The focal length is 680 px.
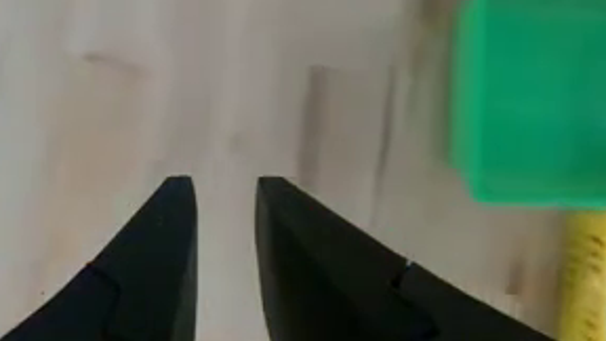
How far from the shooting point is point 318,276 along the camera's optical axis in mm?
84

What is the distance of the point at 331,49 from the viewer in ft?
1.231

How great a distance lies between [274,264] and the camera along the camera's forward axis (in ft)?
0.335

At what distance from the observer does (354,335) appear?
0.076m

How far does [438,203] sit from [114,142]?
179 mm

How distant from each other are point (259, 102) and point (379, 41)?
2.90 inches

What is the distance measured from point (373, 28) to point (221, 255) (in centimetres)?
14.8

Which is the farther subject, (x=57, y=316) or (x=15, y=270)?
(x=15, y=270)

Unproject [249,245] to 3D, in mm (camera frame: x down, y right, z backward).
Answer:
(40, -30, -376)

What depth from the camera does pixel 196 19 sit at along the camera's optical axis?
0.358 meters

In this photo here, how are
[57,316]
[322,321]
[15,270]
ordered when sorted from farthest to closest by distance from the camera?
[15,270], [322,321], [57,316]

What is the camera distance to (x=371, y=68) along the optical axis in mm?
381

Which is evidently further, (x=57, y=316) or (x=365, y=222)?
(x=365, y=222)

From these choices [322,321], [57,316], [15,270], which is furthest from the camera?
[15,270]

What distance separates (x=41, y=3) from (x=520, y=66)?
0.263 m

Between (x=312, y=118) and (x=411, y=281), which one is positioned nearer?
(x=411, y=281)

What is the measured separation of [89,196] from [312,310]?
0.952ft

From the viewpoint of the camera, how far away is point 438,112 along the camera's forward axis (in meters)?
0.390

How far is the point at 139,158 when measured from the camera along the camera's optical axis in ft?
1.178

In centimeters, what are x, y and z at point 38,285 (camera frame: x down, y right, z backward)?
(6.2, -14.1, -35.4)

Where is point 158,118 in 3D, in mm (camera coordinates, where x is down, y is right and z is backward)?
(-27, -77, -359)

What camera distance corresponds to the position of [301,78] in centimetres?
37.4

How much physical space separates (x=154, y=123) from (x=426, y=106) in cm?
14.8
